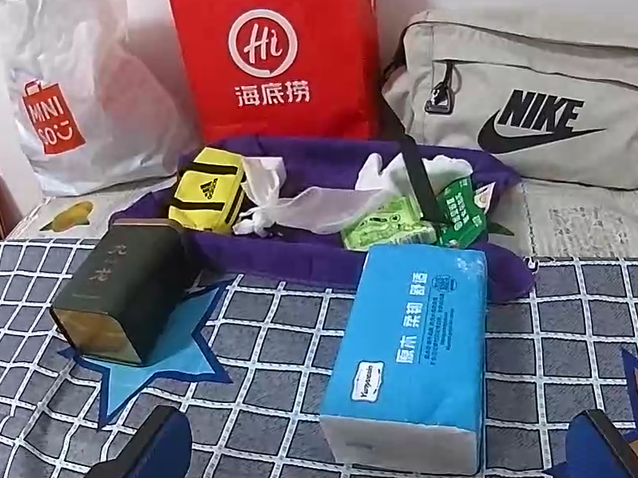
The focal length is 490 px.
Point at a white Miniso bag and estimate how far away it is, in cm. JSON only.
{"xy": [74, 76], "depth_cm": 45.8}
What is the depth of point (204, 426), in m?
0.318
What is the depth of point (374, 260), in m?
0.357
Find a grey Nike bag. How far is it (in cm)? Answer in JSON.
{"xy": [537, 97], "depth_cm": 49.1}
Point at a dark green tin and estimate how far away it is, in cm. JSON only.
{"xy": [126, 292], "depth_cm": 34.3}
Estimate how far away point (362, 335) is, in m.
0.301
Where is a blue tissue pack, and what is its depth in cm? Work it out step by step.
Pixel: (416, 361)
Edge pixels: (338, 352), (484, 363)
Apparent span = √((484 − 338)² + (363 − 352)²) = 146 px
Actual span ≈ 8.7 cm
Depth = focal length × actual span ÷ apparent span = 490 × 8.7 ÷ 146 = 29.2 cm
